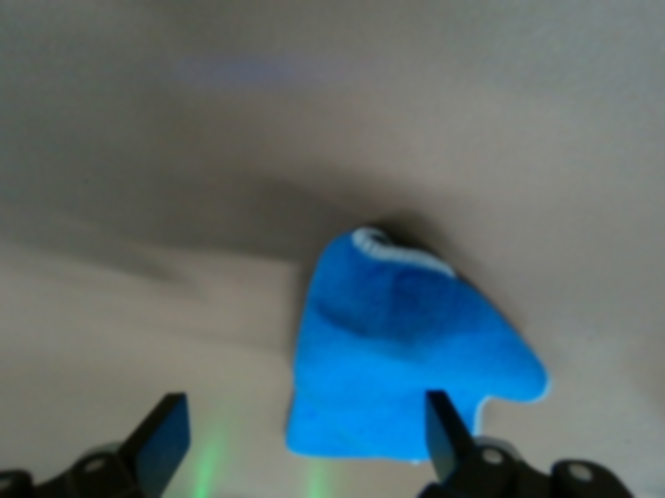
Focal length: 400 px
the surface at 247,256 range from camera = 177mm
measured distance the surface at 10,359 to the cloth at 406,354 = 259mm
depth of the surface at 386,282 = 144mm
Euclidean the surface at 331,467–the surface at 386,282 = 264mm
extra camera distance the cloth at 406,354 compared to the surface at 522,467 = 63mm
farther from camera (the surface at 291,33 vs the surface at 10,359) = the surface at 10,359
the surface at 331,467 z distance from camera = 341mm
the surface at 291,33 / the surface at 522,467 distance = 133mm
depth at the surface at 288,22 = 113mm
